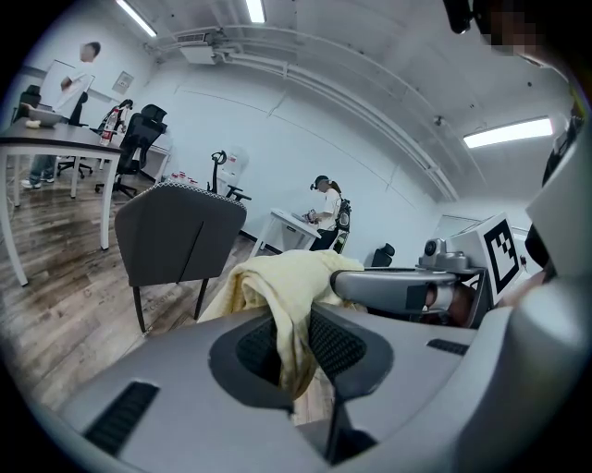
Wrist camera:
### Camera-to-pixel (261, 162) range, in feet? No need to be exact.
about 7 ft

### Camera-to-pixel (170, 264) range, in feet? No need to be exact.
about 1 ft

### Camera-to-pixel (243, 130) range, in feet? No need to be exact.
about 6 ft

